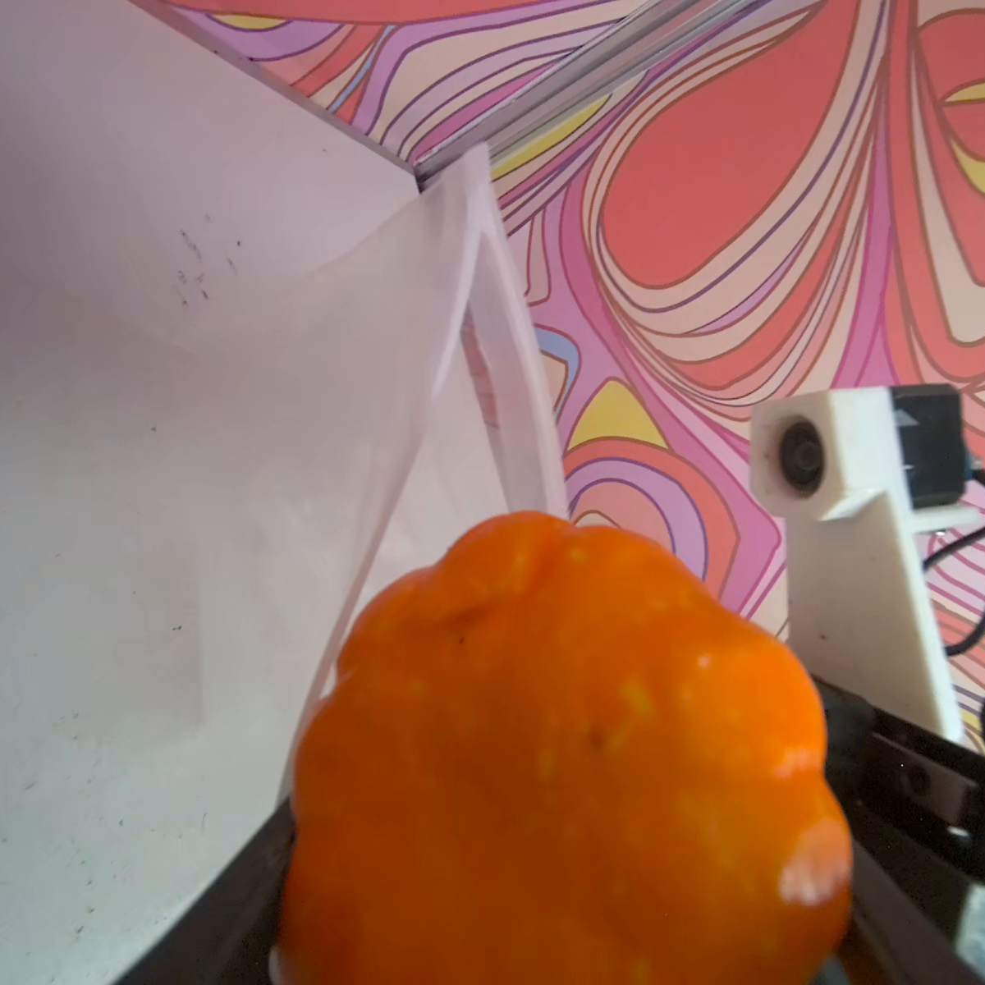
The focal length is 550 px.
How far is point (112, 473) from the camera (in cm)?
27.4
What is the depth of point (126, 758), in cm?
25.0
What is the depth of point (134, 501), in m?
0.28
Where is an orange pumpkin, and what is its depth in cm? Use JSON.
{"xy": [649, 788], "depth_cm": 6.0}
